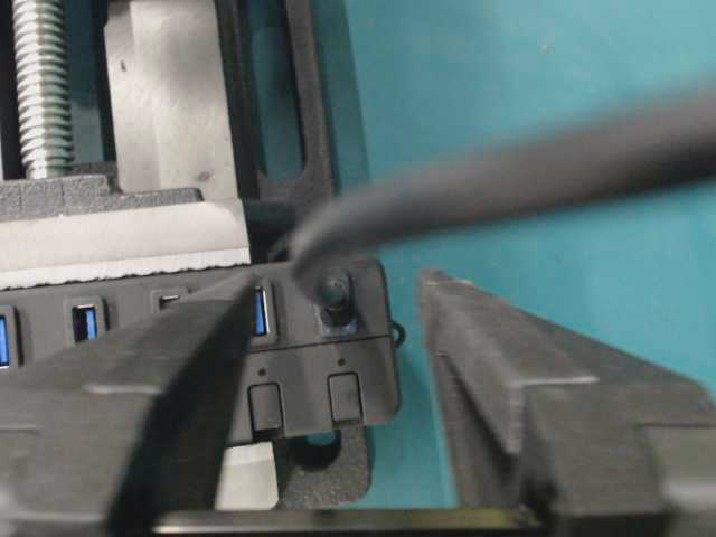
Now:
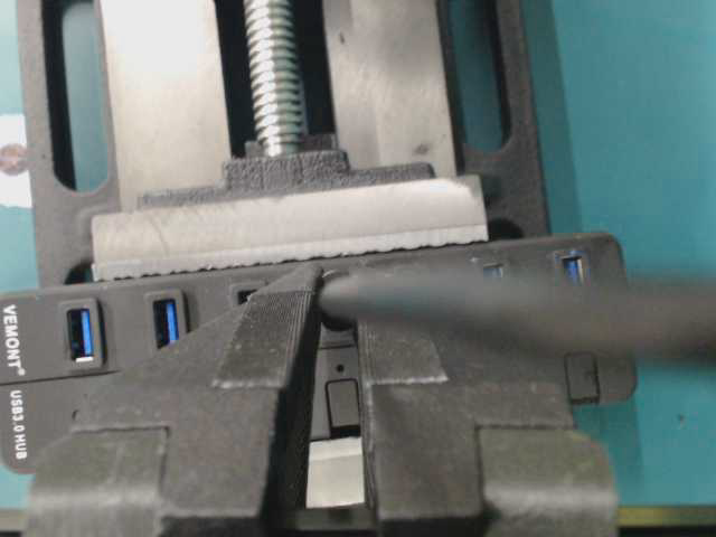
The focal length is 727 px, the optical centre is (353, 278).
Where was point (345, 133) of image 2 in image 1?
[124, 161]
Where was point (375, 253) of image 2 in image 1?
[133, 277]
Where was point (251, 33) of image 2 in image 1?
[19, 56]
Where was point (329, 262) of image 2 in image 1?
[85, 286]
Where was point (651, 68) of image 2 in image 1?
[447, 104]
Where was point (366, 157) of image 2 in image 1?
[146, 184]
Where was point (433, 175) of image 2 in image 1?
[201, 199]
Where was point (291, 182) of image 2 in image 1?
[51, 206]
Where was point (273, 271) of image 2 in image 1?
[24, 296]
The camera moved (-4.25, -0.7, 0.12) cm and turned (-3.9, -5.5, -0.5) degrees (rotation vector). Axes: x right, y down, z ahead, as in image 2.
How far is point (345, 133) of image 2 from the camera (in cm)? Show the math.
In image 1: (124, 161)
Lens distortion: small
Corrected for the turn = (124, 161) rotated by (3.9, 5.5, 0.5) degrees = (197, 111)
Shift in x = 197 - 345 = -148 px
Pixels from centre = 197 - 353 = -156 px
Depth = (focal length × move right - pixels from centre × move ahead) / shift = (727 × (-4.25) - (-156) × 0.12) / (-148) = (-3089.75 - (-18.72)) / (-148) = -3071.03 / (-148) = 20.8 cm
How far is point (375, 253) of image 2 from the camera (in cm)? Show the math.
In image 1: (133, 277)
Lens distortion: small
Corrected for the turn = (133, 277) rotated by (3.9, 5.5, 0.5) degrees = (207, 226)
Shift in x = 207 - 375 = -168 px
Pixels from centre = 207 - 353 = -146 px
Depth = (focal length × move right - pixels from centre × move ahead) / shift = (727 × (-4.25) - (-146) × 0.12) / (-168) = (-3089.75 - (-17.52)) / (-168) = -3072.23 / (-168) = 18.3 cm
